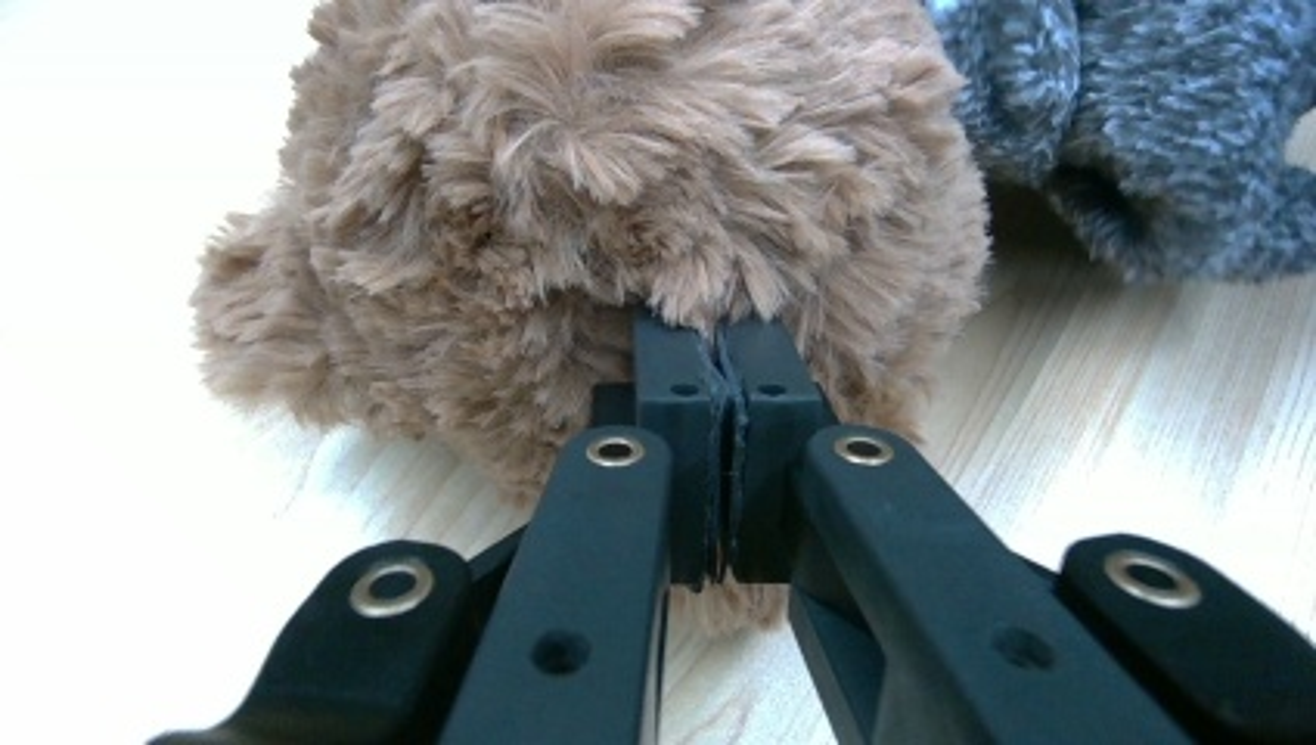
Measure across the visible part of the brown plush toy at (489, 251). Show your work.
Real size ≈ 16.2 cm
Opposite edges: (209, 251), (985, 251)
Size in pixels = 985 - 209 = 776 px
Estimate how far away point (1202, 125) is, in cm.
15.0
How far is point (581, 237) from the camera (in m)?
0.102
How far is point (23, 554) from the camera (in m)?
0.161
